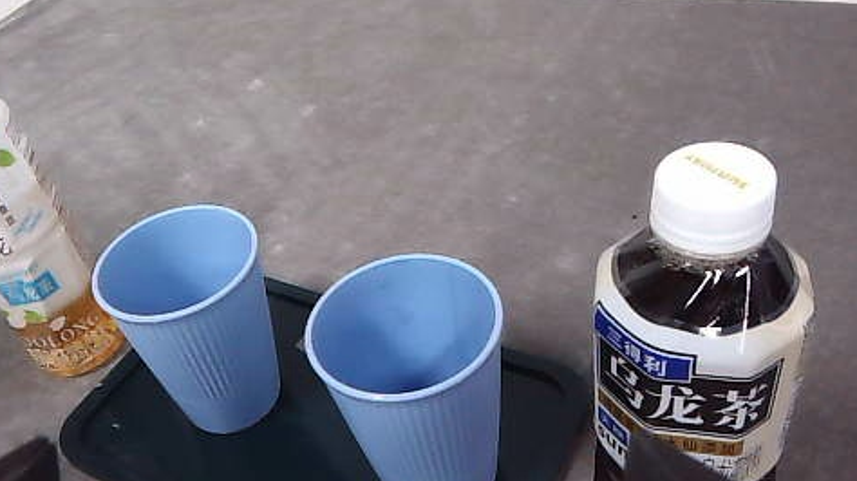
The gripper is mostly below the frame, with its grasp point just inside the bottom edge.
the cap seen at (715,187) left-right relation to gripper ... right
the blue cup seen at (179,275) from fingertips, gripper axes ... left: 9 centimetres / down: 9 centimetres / forward: 30 centimetres
